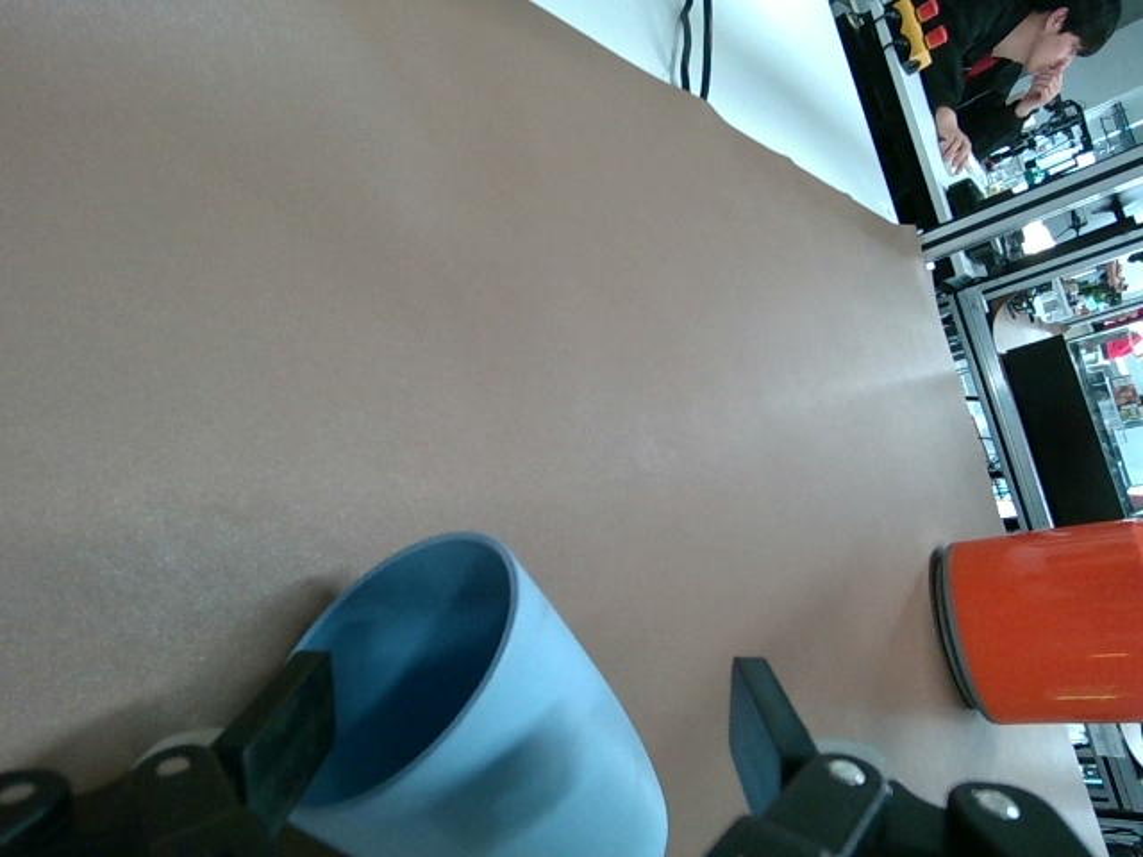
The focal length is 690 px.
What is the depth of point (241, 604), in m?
0.183
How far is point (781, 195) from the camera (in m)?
0.629
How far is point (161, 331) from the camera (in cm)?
18.6
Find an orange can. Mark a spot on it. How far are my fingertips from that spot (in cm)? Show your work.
Where the fingertips would meet: at (533, 697), depth ≈ 16.4 cm
Orange can: at (1038, 611), depth ≈ 60.4 cm
Forward = object depth - fingertip depth = 60.4 - 16.4 = 44.0 cm
Right of the fingertips ≈ 41.7 cm
Down from the fingertips ≈ 9.2 cm
Distance = sqrt(forward^2 + right^2 + down^2) = sqrt(44.0^2 + 41.7^2 + 9.2^2) = 61.3 cm
